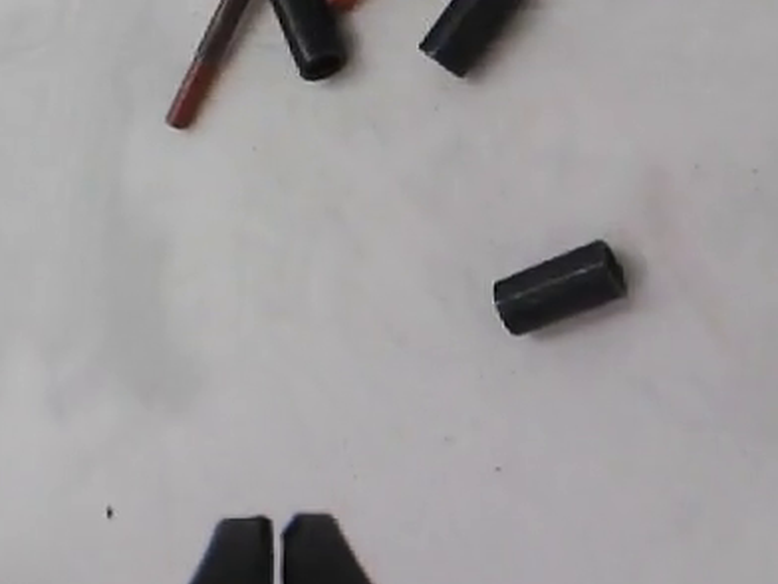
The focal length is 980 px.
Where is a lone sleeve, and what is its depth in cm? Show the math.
Location: (558, 289)
Opposite edges: (499, 313), (621, 264)
Apparent span = √((621 − 499)² + (313 − 264)²) = 131 px
True span ≈ 3.6 cm
Depth = focal length × true span ÷ apparent span = 980 × 3.6 ÷ 131 = 26.9 cm
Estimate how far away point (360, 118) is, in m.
0.334
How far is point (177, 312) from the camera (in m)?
0.373
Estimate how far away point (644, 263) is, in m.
0.281
